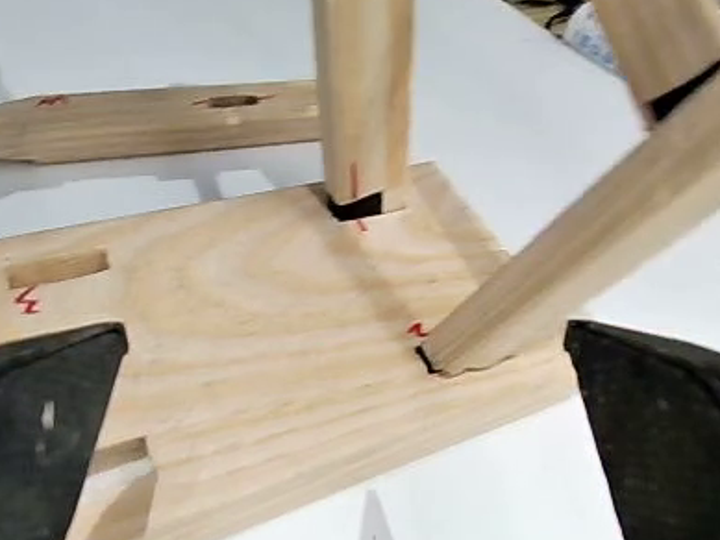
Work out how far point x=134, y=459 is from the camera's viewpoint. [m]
0.180 m
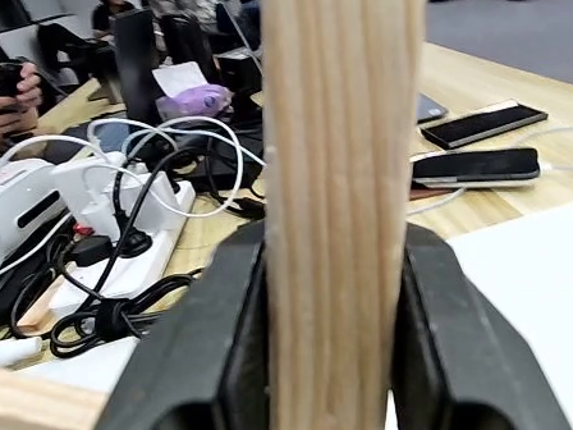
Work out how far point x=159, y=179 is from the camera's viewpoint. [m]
0.440 m
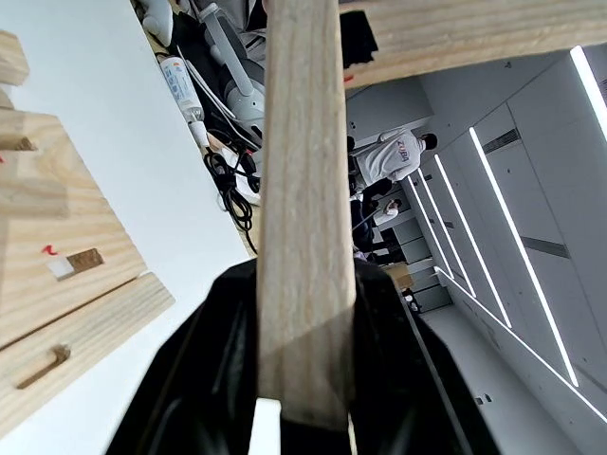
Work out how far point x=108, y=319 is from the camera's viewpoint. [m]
0.196 m
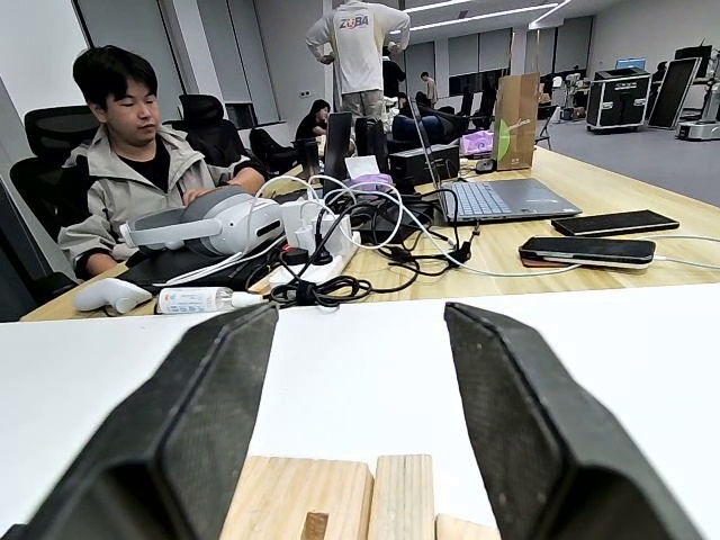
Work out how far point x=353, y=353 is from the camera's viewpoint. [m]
0.359 m
